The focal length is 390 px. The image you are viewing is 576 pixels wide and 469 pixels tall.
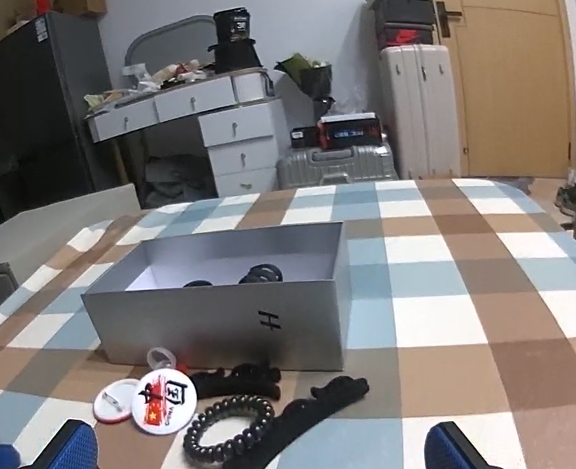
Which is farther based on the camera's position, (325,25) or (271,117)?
(325,25)

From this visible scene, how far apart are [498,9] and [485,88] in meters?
0.514

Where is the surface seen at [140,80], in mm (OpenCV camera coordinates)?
(-744, -837, 1857)

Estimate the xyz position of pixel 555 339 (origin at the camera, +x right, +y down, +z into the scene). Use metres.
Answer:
(0.191, 0.063, 0.224)

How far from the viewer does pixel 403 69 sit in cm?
153.9

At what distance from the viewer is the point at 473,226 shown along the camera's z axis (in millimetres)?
423

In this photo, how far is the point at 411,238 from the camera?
16.15 inches

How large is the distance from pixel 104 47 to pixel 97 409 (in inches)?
100.95

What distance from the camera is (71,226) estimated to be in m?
0.605

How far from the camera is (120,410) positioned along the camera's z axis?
0.727 feet

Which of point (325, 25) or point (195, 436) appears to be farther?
point (325, 25)

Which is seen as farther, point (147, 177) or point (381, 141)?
point (147, 177)

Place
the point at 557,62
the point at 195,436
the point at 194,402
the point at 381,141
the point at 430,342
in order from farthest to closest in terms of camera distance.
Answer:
the point at 557,62 > the point at 381,141 > the point at 430,342 > the point at 194,402 > the point at 195,436

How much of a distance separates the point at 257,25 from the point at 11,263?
1.981 metres

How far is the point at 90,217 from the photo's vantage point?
0.654m

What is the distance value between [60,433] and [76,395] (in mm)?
201

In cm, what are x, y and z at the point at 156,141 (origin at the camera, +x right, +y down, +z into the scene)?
(-79.9, -59.9, 231.4)

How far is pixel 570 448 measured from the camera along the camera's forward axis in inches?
5.63

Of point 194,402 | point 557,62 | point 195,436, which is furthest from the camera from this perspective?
point 557,62

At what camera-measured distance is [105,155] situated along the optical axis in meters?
2.069

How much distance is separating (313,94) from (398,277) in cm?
180.2

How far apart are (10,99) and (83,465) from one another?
2.536 metres

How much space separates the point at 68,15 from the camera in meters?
1.781
